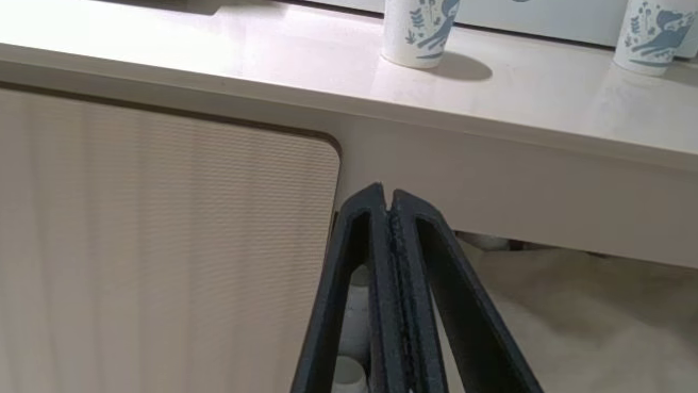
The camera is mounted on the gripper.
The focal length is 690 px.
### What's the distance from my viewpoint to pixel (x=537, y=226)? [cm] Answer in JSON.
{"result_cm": 58.2}

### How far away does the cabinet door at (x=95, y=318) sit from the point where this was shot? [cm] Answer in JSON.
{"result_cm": 63.6}

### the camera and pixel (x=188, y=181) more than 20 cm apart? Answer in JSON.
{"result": true}

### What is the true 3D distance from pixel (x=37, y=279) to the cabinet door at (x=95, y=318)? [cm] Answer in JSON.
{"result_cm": 6.2}

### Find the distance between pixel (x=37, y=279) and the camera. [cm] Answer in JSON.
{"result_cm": 61.4}

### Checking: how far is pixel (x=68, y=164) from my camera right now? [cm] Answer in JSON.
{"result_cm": 55.4}

